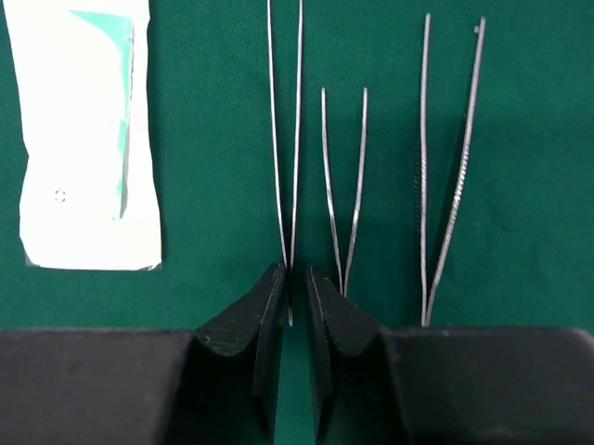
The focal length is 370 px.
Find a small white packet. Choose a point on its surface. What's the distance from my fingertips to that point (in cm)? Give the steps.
Where the fingertips would meet: at (287, 267), depth ≈ 14.9 cm
Small white packet: at (89, 208), depth ≈ 15.2 cm
Forward = object depth − fingertip depth = 15.2 − 14.9 = 0.3 cm
Right of the fingertips ≈ -8.3 cm
Down from the fingertips ≈ -2.4 cm
Distance = √(forward² + right² + down²) = √(0.3² + (-8.3)² + (-2.4)²) = 8.6 cm
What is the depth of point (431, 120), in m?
0.143
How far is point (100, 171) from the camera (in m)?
0.150
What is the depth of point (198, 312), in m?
0.157
